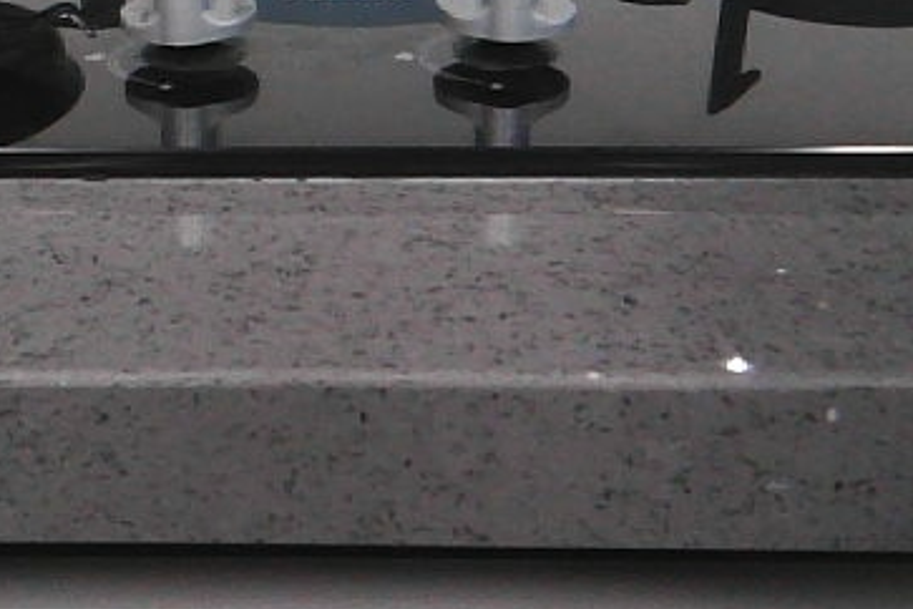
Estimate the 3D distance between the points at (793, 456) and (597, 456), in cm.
3.7
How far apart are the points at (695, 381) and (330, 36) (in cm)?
62.5
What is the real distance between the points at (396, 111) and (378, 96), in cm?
1.6
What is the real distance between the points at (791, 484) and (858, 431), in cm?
1.6
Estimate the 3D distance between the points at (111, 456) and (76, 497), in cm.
1.2
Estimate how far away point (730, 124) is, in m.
0.854
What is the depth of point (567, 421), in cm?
23.6
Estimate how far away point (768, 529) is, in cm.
24.5
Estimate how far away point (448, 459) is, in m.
0.240
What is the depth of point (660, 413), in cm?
23.5
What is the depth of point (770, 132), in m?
0.855
